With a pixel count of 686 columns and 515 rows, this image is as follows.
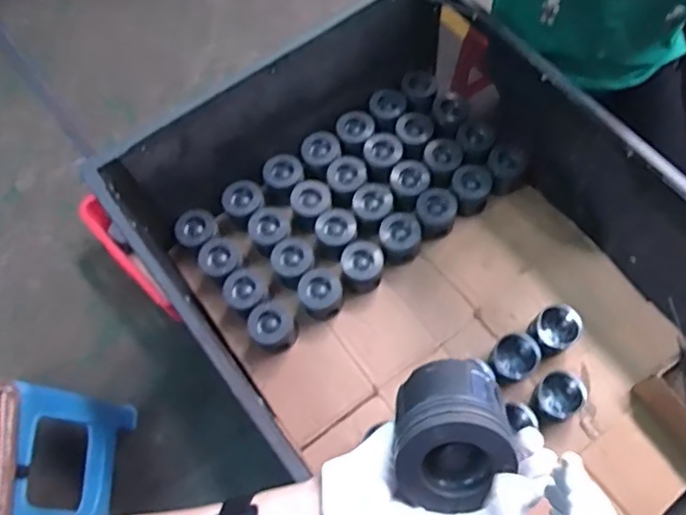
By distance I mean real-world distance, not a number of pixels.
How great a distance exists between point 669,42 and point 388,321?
77.2 cm

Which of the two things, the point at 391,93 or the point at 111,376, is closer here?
the point at 391,93

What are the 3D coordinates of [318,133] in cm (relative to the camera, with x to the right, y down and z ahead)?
(-5.1, -27.5, 132.9)

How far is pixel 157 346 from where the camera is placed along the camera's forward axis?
1594 mm

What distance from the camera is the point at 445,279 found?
120.6 cm

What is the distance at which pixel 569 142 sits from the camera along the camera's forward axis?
1161 mm

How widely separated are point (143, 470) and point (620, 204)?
1.286 metres

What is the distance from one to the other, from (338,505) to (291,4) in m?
2.267

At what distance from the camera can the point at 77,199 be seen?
1717 millimetres

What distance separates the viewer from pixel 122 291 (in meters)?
1.632

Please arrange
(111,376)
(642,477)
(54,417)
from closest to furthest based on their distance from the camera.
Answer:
(642,477) → (54,417) → (111,376)

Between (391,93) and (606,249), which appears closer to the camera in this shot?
(606,249)

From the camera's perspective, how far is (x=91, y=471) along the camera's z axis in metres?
1.261

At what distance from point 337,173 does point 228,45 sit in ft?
3.389

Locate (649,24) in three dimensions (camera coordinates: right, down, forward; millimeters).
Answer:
(559, -423, 1055)

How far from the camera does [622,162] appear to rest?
112.5 centimetres

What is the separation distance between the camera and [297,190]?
126.1 centimetres

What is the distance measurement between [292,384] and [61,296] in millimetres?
854

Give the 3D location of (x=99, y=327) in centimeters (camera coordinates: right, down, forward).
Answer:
(-64.8, 19.0, 161.0)

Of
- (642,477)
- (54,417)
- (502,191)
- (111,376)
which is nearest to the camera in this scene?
(642,477)

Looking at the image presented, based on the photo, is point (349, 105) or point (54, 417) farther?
point (349, 105)

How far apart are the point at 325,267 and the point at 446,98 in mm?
478

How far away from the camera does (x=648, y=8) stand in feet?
3.359
